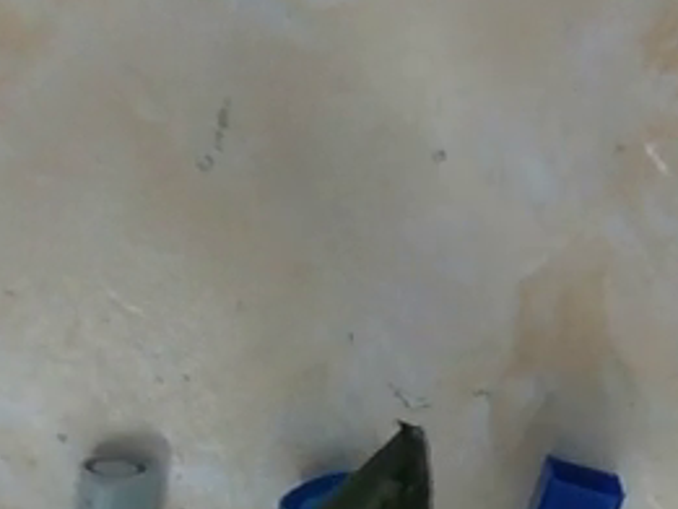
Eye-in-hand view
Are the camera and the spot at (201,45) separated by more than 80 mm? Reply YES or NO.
YES
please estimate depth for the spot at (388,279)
About 18.4 cm
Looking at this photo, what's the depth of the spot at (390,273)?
About 18.4 cm
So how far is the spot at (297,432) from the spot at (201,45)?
About 6.3 cm
